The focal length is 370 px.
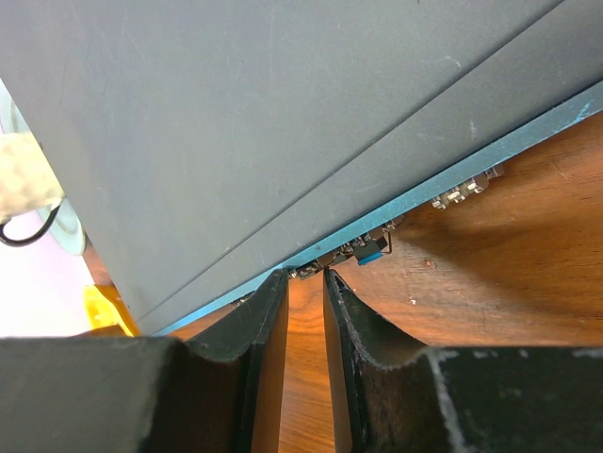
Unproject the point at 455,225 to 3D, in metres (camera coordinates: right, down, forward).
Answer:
(0.055, -0.003, 0.139)

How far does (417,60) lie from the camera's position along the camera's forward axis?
3.30 inches

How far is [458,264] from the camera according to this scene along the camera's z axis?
14.3 centimetres

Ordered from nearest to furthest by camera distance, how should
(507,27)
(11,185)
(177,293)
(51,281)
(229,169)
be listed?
(507,27) → (229,169) → (177,293) → (11,185) → (51,281)

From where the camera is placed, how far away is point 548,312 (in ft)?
0.416

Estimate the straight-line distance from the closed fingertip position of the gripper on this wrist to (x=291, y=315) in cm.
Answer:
8.9

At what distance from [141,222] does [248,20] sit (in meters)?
0.148

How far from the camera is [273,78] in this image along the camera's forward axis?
11.4 cm

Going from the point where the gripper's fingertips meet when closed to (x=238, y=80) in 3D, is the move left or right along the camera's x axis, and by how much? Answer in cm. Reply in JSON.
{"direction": "left", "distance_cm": 2.2}

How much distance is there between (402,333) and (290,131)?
0.070 metres

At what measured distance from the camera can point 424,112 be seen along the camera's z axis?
8.7cm

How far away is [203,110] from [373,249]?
8.4 centimetres

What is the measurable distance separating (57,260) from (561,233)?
593 mm

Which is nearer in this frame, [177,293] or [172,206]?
[172,206]

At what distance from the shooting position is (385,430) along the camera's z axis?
0.142 feet

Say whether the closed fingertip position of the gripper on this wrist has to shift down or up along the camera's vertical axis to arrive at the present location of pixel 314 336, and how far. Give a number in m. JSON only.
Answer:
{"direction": "down", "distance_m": 0.045}

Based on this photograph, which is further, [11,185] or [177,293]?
[11,185]

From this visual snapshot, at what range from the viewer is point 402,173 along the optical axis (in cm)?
9.6

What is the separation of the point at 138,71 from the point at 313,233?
0.112 m

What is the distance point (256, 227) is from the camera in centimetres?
14.7

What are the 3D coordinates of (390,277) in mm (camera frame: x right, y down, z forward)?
(37, 21, 168)

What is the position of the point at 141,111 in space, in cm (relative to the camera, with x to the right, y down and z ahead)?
(-7.9, -5.7, 17.4)

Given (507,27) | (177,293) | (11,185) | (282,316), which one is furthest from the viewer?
(11,185)

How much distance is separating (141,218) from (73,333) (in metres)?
0.413

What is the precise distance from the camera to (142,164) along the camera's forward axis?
0.193 metres

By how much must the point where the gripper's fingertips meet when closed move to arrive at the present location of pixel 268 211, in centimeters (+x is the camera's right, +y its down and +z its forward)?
(-1.4, -2.6, -1.1)
